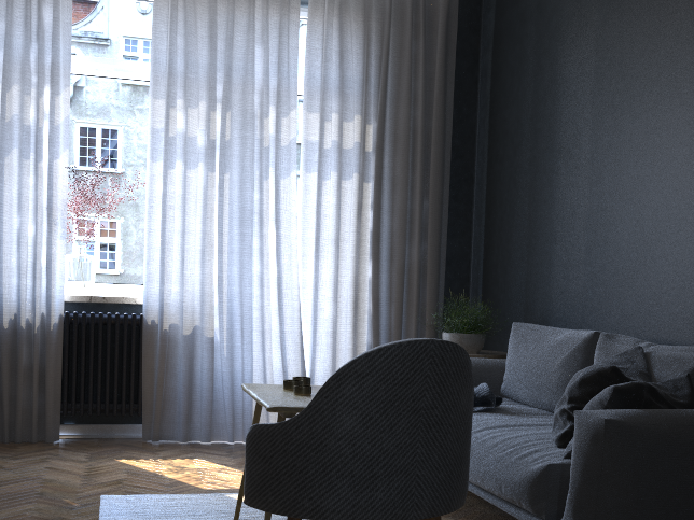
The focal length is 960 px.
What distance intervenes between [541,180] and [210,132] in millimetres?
1908

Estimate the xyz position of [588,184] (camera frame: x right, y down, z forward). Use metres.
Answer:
(1.19, -0.37, 4.69)

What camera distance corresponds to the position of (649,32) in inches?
167

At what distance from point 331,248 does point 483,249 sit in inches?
38.4

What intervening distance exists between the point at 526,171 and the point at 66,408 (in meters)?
2.94

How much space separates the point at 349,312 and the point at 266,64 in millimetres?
1543

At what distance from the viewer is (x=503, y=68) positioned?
5.85 metres

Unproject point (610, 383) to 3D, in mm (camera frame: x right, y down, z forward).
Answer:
(868, 407, 3099)

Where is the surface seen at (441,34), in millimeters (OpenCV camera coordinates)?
(579, -1371, 5954)

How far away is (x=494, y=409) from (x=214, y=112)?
254 centimetres

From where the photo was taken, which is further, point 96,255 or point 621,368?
point 96,255

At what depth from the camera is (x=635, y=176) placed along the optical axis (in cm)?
427

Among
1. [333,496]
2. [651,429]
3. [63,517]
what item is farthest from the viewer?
[63,517]

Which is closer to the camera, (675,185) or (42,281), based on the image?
(675,185)

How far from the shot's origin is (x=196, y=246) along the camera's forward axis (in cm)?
562

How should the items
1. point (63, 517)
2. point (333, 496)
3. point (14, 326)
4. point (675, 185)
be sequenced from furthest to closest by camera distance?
point (14, 326), point (675, 185), point (63, 517), point (333, 496)

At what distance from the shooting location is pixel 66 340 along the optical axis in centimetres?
546

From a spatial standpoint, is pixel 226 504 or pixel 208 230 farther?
pixel 208 230

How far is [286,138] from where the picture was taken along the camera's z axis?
18.7 feet

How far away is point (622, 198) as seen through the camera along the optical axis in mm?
4364

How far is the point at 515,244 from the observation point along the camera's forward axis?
5.53m

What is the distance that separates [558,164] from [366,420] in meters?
3.09

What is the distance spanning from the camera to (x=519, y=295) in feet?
17.8
